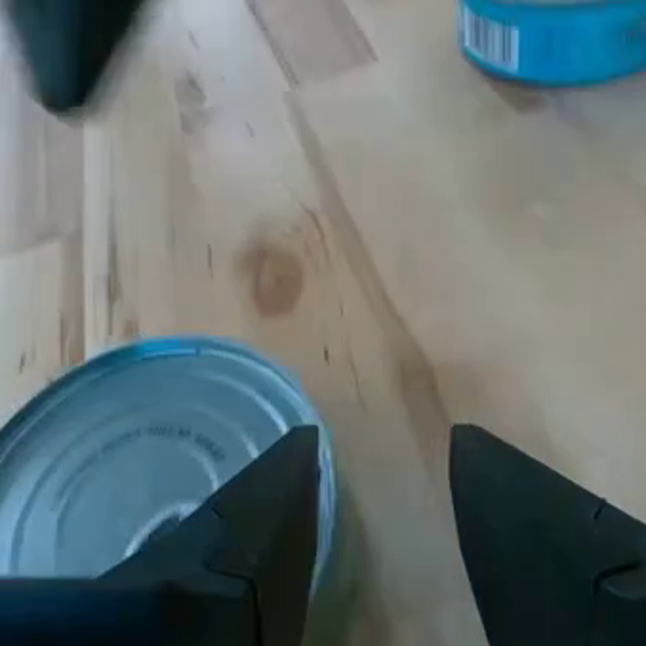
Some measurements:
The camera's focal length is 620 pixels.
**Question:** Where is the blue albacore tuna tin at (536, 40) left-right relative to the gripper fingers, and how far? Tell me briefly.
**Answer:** Approximately 6 centimeters to the right.

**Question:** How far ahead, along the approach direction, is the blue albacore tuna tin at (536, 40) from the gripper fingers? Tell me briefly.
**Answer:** Roughly 13 centimeters.

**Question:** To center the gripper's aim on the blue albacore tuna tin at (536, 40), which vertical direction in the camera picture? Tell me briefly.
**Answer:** Up, in the camera frame.

